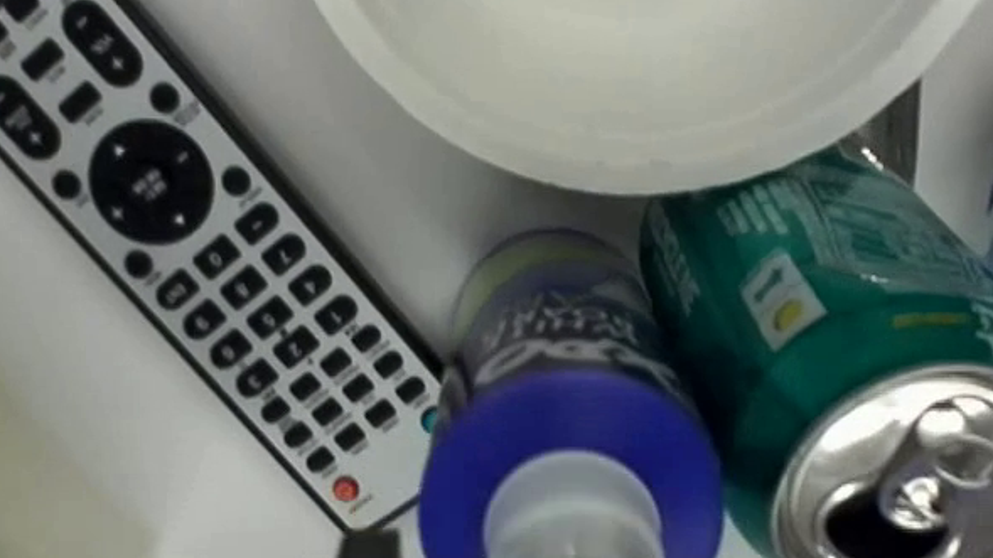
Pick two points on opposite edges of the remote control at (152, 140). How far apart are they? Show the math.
Real size ≈ 4.8 cm
Endpoints: (60, 224), (208, 91)
Size in the image = sqrt((208 - 60)^2 + (224 - 91)^2) = 199 px
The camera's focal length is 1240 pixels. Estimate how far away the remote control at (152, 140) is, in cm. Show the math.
Depth = focal length * real size / size in the image = 1240 * 4.8 / 199 = 29.9 cm
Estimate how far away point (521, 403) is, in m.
0.189
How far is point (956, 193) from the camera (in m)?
0.312
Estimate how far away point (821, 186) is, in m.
0.258
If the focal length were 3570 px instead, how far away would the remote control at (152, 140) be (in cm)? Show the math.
Depth = focal length * real size / size in the image = 3570 * 4.8 / 199 = 86.1 cm
